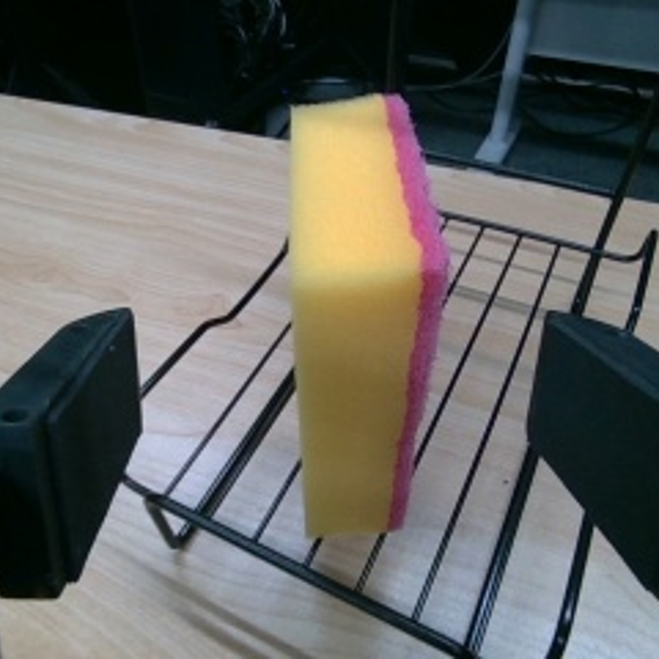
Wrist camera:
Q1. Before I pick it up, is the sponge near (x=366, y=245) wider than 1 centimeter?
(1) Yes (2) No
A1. (1) Yes

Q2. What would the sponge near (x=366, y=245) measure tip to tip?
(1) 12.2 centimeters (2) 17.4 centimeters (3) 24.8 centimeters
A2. (1) 12.2 centimeters

